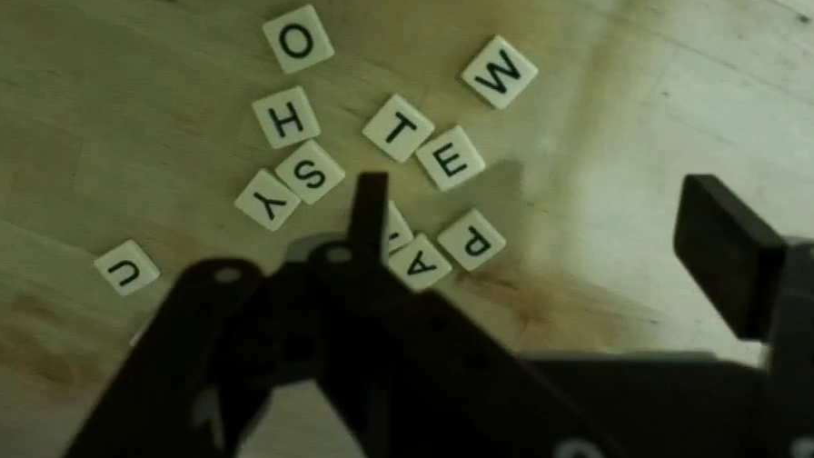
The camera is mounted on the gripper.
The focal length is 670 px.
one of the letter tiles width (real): 0.02 m.
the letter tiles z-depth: 0.23 m.
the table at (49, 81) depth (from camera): 0.24 m.
